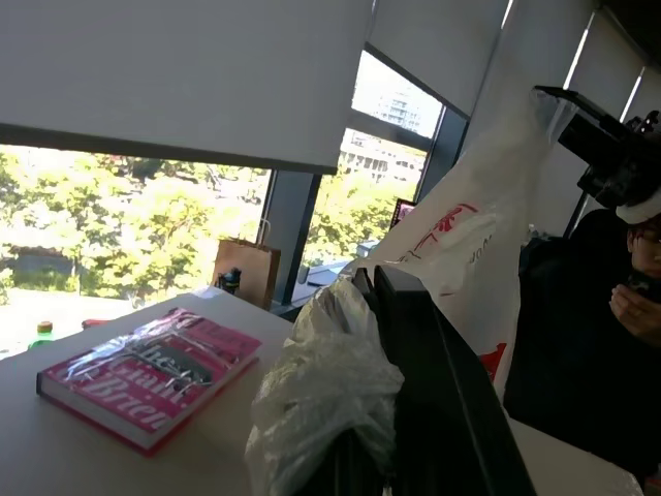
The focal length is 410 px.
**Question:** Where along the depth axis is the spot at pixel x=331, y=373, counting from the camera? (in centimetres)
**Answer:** 6.6 centimeters

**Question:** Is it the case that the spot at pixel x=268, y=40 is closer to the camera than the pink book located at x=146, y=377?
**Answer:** no

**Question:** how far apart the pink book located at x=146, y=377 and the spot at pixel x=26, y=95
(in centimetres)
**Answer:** 41.0 centimeters

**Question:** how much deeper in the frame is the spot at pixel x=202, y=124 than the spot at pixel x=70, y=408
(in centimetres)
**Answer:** 37.0 centimeters

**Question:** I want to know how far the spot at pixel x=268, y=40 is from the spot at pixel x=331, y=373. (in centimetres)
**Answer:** 93.3 centimeters

